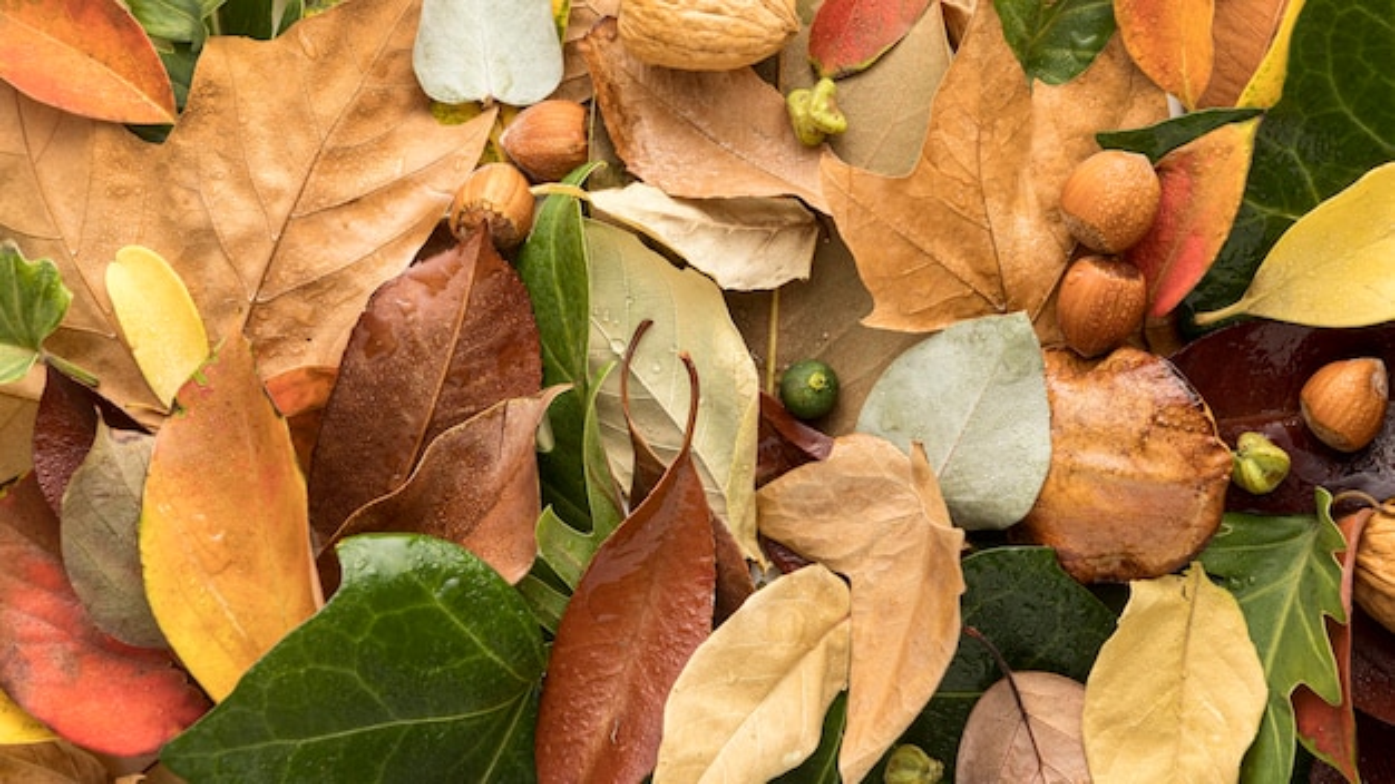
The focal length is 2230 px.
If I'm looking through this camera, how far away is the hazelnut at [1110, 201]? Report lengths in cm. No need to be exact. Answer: 41 centimetres
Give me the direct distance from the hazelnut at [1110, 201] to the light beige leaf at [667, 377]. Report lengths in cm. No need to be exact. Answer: 9 centimetres
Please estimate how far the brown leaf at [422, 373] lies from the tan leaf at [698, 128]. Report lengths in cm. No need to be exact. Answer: 7 centimetres
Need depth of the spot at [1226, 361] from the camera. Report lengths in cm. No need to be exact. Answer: 42 centimetres
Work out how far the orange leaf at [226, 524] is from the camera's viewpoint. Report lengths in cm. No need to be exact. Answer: 41 centimetres
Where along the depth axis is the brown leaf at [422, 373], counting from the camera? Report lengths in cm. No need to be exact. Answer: 43 centimetres
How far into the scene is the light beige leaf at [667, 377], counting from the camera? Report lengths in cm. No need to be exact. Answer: 43 centimetres
